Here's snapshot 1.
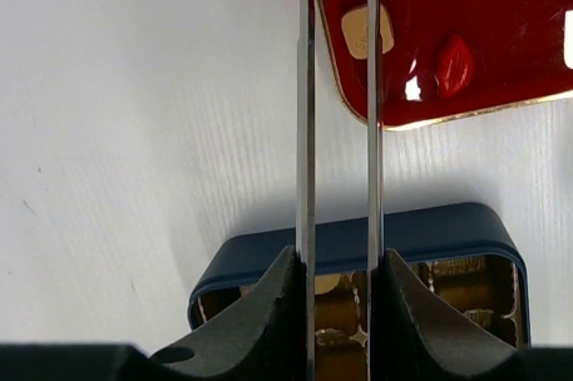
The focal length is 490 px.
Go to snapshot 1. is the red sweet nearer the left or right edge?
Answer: right
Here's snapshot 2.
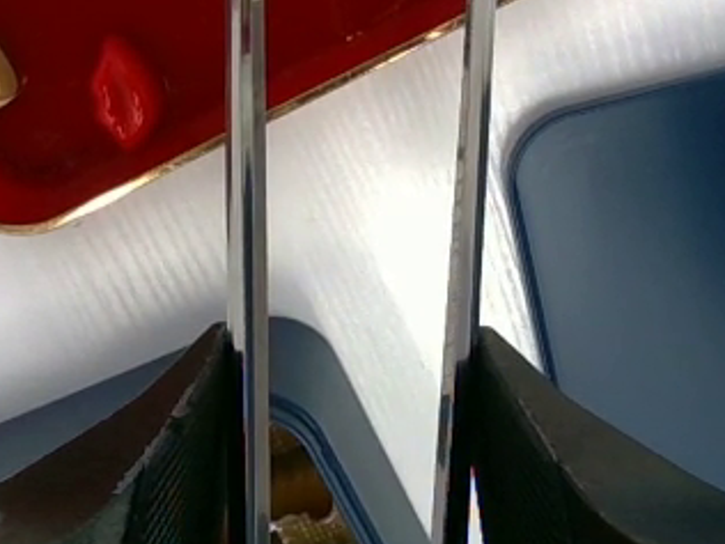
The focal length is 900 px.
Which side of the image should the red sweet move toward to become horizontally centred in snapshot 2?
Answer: right
